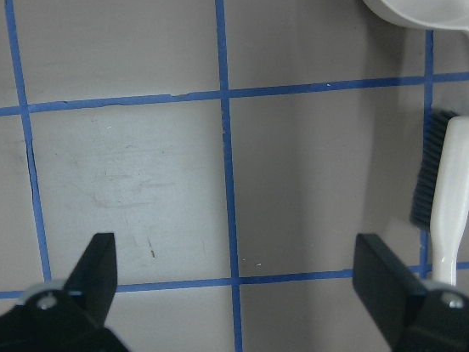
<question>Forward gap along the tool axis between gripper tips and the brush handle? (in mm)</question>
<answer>~265 millimetres</answer>
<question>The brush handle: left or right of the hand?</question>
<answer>Right</answer>
